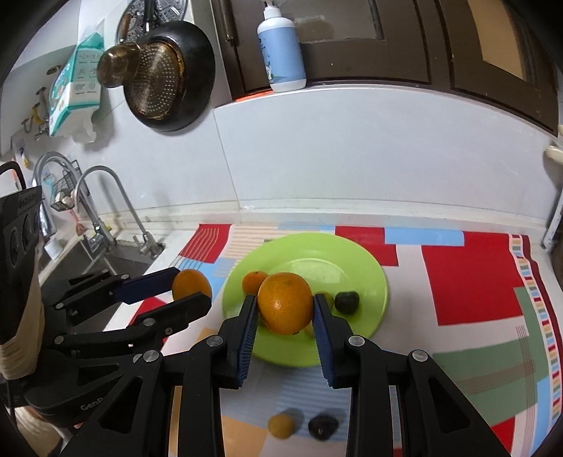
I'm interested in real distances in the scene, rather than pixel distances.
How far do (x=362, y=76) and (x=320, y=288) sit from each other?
346mm

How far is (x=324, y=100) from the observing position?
0.841ft

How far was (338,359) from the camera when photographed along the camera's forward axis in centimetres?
6.8

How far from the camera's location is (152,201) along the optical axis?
0.485 metres

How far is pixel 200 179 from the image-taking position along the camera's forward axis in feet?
1.325

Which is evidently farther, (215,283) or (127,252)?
(127,252)

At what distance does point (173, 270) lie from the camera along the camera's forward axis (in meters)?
0.157

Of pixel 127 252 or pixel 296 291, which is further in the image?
pixel 127 252

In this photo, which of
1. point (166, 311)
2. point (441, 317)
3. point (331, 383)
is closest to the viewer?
point (331, 383)

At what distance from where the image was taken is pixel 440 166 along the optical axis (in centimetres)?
26.1

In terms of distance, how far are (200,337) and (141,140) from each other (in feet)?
1.400

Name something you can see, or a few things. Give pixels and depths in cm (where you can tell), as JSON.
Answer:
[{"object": "patchwork mat", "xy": [474, 277]}, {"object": "small yellow fruit", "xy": [281, 425], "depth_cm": 14.3}, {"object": "plate", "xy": [316, 253], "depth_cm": 33.3}, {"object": "dark fruit", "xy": [323, 426]}]

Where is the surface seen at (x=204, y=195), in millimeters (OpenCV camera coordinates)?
(-168, -97, 428)

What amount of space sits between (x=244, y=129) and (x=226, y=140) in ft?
0.131

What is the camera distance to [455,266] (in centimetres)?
26.1

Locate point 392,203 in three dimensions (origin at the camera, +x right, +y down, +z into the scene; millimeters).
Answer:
(182, -64, 330)

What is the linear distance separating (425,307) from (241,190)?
36.3cm

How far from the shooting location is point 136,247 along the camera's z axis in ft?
1.629
